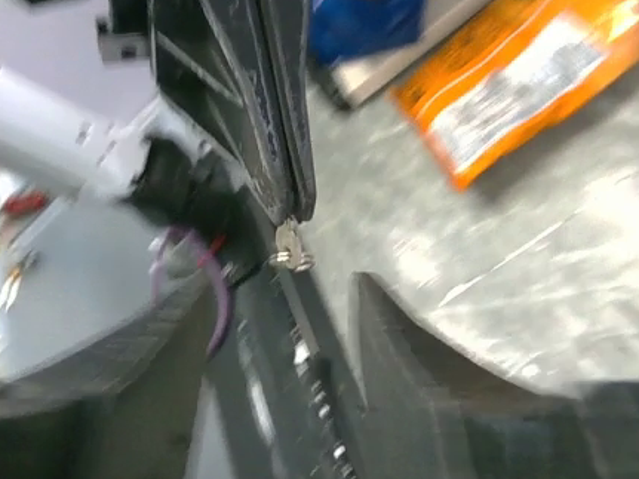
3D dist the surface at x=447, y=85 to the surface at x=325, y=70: 165 millimetres.
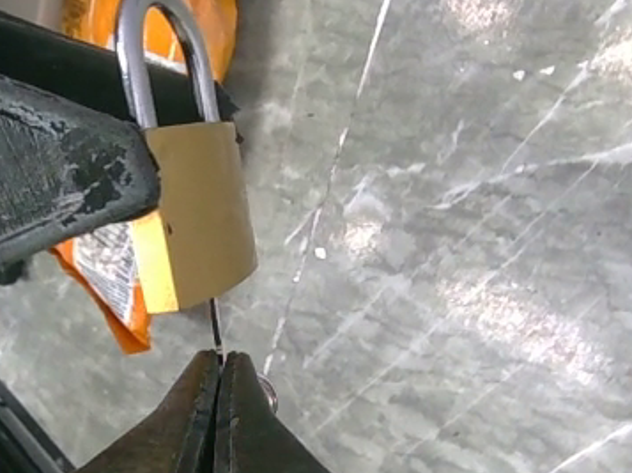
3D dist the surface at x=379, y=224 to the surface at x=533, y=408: 102 millimetres.
